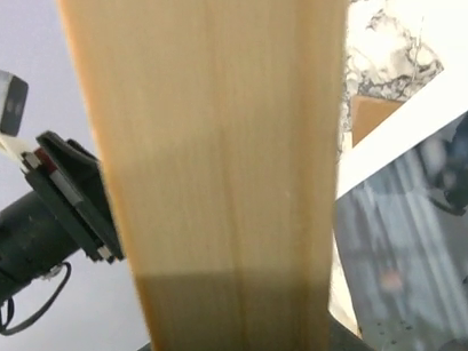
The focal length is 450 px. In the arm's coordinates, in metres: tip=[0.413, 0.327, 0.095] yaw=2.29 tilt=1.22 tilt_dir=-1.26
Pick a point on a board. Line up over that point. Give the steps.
Board: at (207, 57)
Going straight down, the gripper lands at: (444, 247)
Error right in the picture ≈ 0.068 m (as if seen from straight overhead; perspective puts the point's pixel left of the landing spot)
Error up in the picture ≈ 0.081 m
Picture right, in the arm's axes = (cos(yaw), sin(yaw)) = (cos(2.29), sin(2.29)) = (-0.659, 0.752)
Picture up, in the arm's axes = (-sin(yaw), cos(yaw)) = (-0.752, -0.659)
Move = error right × picture right + error up × picture up = 0.068 × (-0.659, 0.752) + 0.081 × (-0.752, -0.659) = (-0.106, -0.002) m
Goal = tip + move = (0.413, 0.327) + (-0.106, -0.002) = (0.307, 0.325) m
Length of the move = √((-0.106)² + (-0.002)²) = 0.106 m
Lined up already (within 0.02 m)? 0.106 ≥ 0.02, so no
